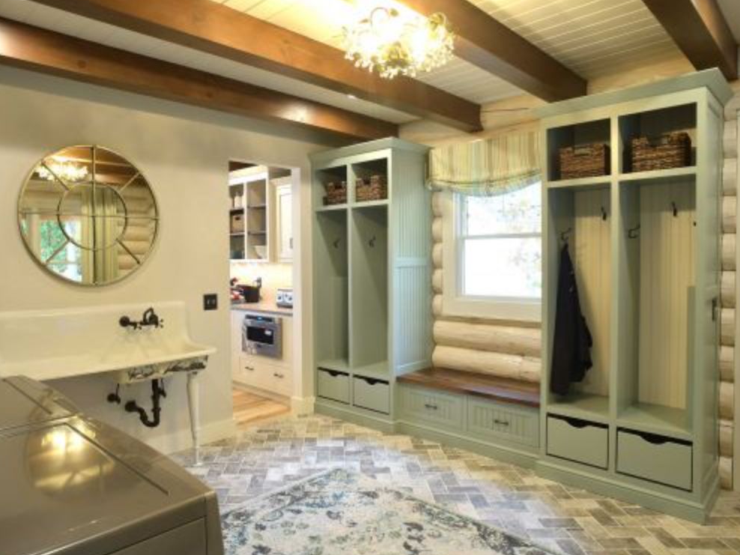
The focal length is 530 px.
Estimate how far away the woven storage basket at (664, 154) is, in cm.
279.3
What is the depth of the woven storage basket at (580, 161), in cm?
304.7
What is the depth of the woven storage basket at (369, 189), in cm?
414.1
